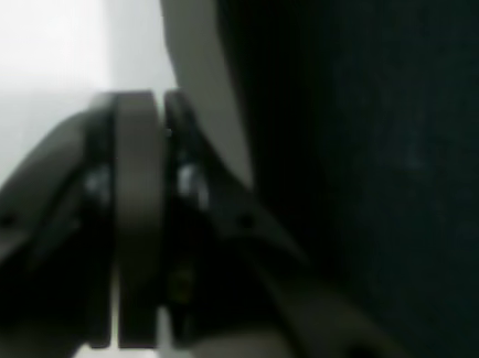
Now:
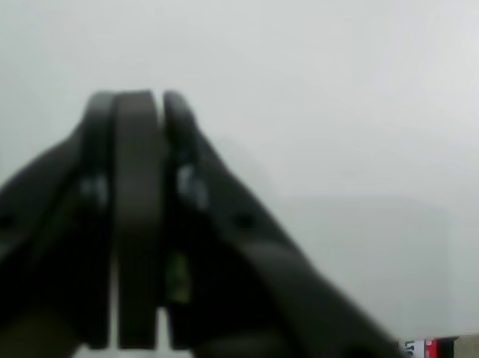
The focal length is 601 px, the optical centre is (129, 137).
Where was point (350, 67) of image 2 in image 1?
out of view
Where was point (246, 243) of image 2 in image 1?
on the gripper
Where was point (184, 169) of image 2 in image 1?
on the gripper
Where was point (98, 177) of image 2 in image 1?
on the gripper
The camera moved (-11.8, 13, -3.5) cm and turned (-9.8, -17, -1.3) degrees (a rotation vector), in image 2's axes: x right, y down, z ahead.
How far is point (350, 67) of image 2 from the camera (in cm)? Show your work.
Match in image 1: out of view, so can't triangulate
Depth by eye ≈ 16.3 cm
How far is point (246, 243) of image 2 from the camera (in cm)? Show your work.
Match in image 1: it moves with the camera, so can't triangulate
Depth by eye ≈ 8.1 cm
